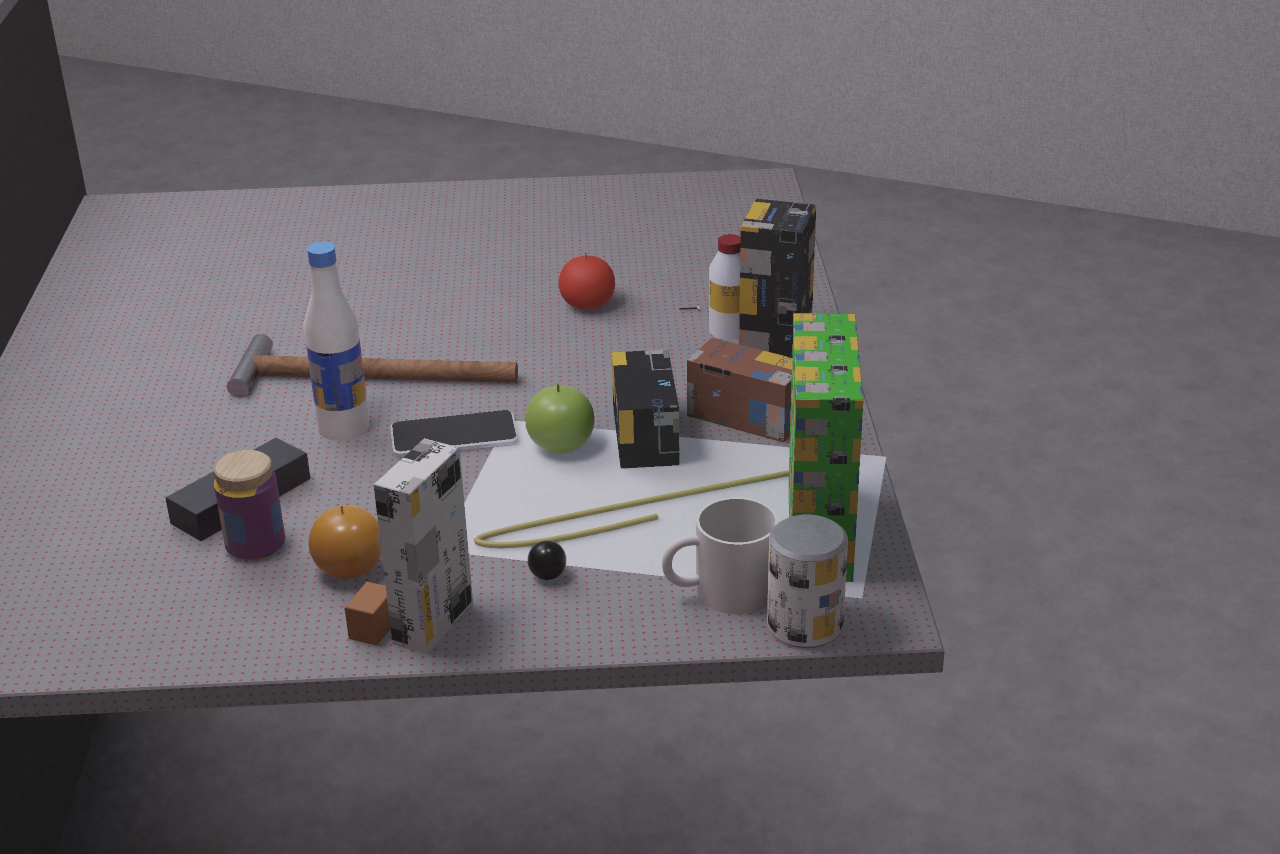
What's the camera's distance to the point at (x=861, y=323), in cm?
About 353 cm from the camera.
How much distance separates the camera from the can located at (x=806, y=580), in cm?
Somewhere near 164 cm.
Tell me the distance from the viewpoint to the box located at (x=645, y=409). Measure in cm.
The box located at (x=645, y=409) sits about 192 cm away.
How far from the camera would you say the bottle located at (x=334, y=351) is, in cm?
The camera is 196 cm from the bottle located at (x=334, y=351).
How far is it from the jar located at (x=249, y=504) over to the bottle located at (x=334, y=351), in cm?
Estimated: 25 cm.
Checking: how far is the can located at (x=806, y=580) from the point at (x=639, y=323), in cm?
68 cm
Figure out whether the jar located at (x=249, y=504) or the point at (x=15, y=835) is nearer the camera.
Going with the jar located at (x=249, y=504).
In three-dimensional space, how far apart are the point at (x=861, y=323) and the box located at (x=645, y=409), in cm?
Somewhere around 168 cm.
